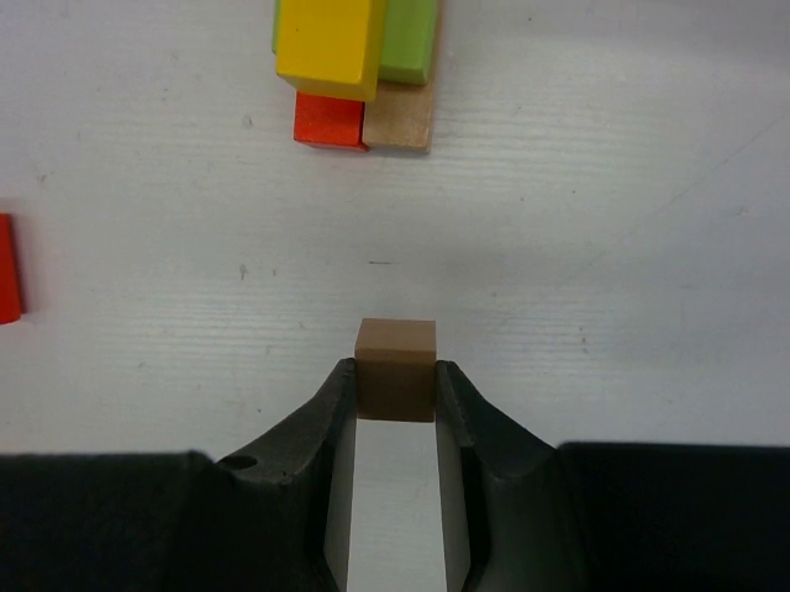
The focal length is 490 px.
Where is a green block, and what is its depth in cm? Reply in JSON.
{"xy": [410, 30], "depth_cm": 14.8}
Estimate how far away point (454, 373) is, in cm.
12.9
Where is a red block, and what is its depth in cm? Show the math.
Position in the image: (327, 122)
Endpoints: (295, 118), (361, 125)
Size in the image = √((361 − 295)² + (125 − 118)²) = 66 px
True size ≈ 2.5 cm
Depth = focal length × true size / size in the image = 490 × 2.5 / 66 = 18.6 cm
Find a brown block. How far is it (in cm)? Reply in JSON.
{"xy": [396, 350], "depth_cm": 14.1}
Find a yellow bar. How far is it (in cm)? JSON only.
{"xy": [330, 40], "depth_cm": 13.0}
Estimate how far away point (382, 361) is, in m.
0.141
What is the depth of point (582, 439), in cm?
22.1
